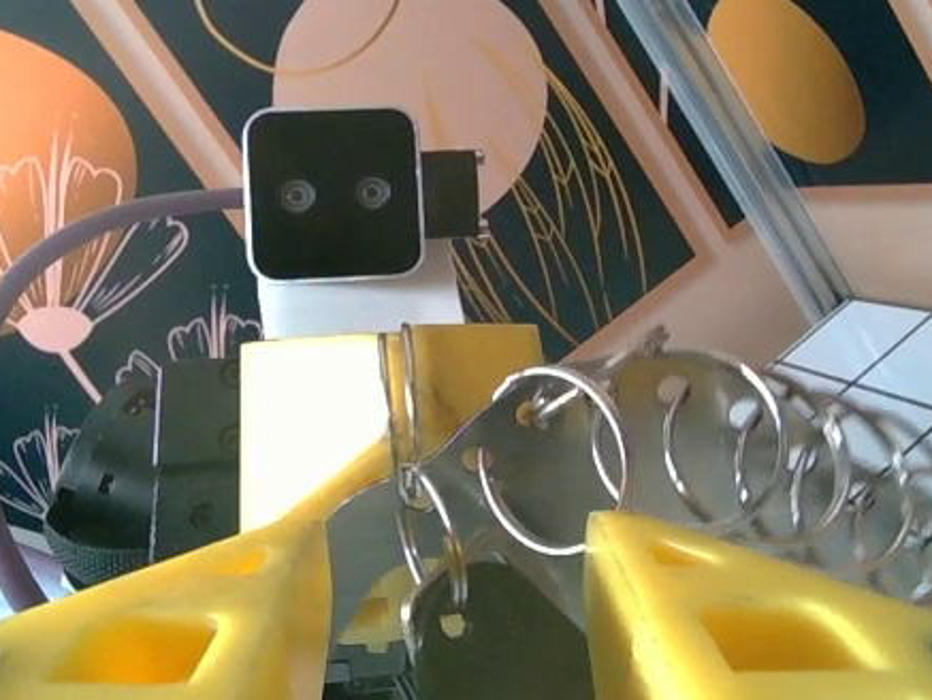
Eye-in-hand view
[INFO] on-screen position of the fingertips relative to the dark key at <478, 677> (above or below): above
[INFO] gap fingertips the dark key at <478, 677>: 1.5 centimetres
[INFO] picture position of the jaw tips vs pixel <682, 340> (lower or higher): lower
